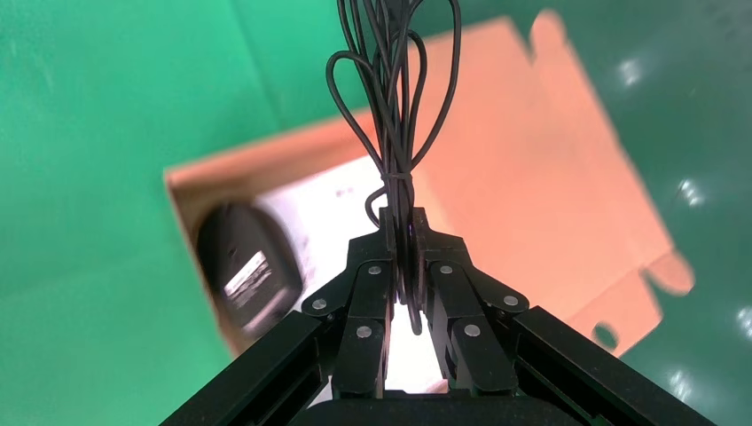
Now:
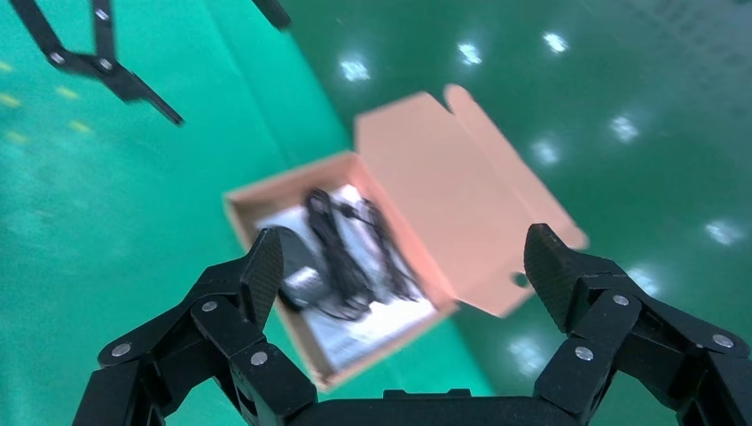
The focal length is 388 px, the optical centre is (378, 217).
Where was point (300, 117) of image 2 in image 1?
[300, 32]
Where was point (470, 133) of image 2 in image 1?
[555, 95]
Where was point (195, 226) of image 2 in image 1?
[112, 213]
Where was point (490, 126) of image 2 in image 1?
[584, 87]
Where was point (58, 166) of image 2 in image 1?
out of view
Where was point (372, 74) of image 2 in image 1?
out of view
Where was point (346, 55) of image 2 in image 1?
out of view
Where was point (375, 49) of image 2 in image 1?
out of view
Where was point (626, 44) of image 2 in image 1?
out of view
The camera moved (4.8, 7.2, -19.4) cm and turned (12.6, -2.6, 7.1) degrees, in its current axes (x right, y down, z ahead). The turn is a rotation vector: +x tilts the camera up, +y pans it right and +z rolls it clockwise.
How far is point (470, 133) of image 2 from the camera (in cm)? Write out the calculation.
Same point in image 1: (555, 95)
Lens distortion: small
Corrected for the turn = (555, 95) rotated by (-12.6, 2.6, -7.1) degrees = (556, 161)
Shift in x = 556 - 470 = 86 px
Pixels from centre = 556 - 378 = 178 px
Depth = (focal length * move right - pixels from centre * move ahead) / shift = (388 * 4.8 - 178 * (-19.4)) / 86 = (1862.4 - (-3453.2)) / 86 = 5315.6 / 86 = 61.8 cm
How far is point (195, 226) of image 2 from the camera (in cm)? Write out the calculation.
Same point in image 1: (112, 213)
Lens distortion: small
Corrected for the turn = (112, 213) rotated by (-12.6, 2.6, -7.1) degrees = (136, 331)
Shift in y = 331 - 226 = 105 px
Pixels from centre = 331 - 217 = 114 px
Depth = (focal length * move down - pixels from centre * move ahead) / shift = (388 * 7.2 - 114 * (-19.4)) / 105 = (2793.6 - (-2211.6)) / 105 = 5005.2 / 105 = 47.7 cm
